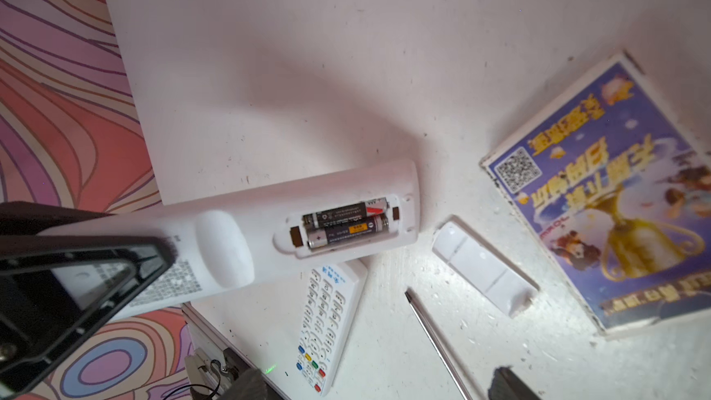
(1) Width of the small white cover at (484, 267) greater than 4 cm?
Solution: No.
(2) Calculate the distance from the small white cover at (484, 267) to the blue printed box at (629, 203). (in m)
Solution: About 0.073 m.
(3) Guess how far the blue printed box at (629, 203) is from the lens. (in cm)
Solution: 10.0 cm.
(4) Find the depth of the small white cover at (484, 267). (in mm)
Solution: Approximately 160 mm.
